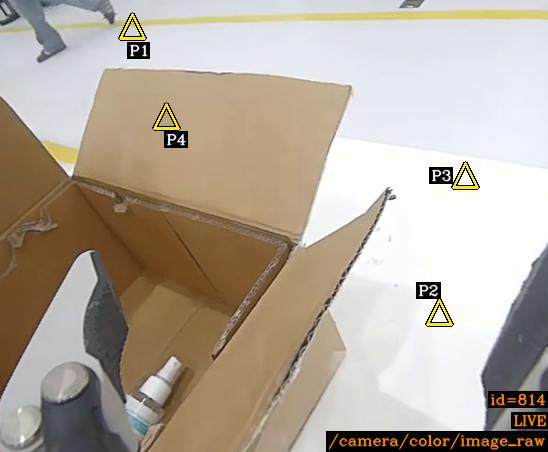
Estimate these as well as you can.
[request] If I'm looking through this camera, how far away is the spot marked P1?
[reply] 3359 mm
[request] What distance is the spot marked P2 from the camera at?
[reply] 406 mm
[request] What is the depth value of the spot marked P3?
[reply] 513 mm
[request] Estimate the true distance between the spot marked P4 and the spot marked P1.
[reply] 3374 mm
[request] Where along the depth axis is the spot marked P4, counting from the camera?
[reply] 419 mm
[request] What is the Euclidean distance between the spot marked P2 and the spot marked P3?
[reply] 194 mm
